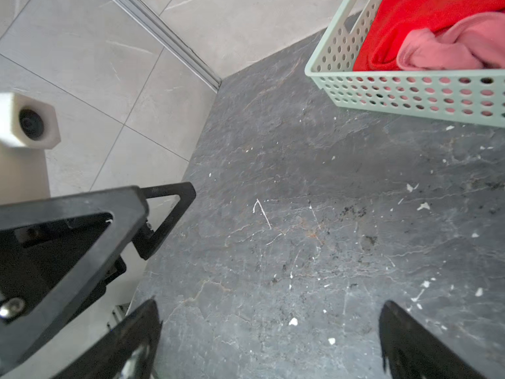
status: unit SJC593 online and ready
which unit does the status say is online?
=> SJC593
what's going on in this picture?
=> a plastic basket with some red and pink cloth sits on a dark grey marbled surface, with parts of a robot or gripper showing at the left and bottom edges.
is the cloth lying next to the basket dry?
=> the cloth is actually inside the basket, not next to it.
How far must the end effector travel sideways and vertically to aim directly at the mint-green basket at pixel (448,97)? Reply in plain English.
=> Along its own axes, the gripper should go toward the mint-green basket at pixel (448,97) by 17.7 cm right and 6.0 cm up.
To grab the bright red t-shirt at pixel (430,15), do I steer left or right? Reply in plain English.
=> The side of the gripper that the bright red t-shirt at pixel (430,15) is on is the right.
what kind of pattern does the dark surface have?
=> marble-like veins with pale specks
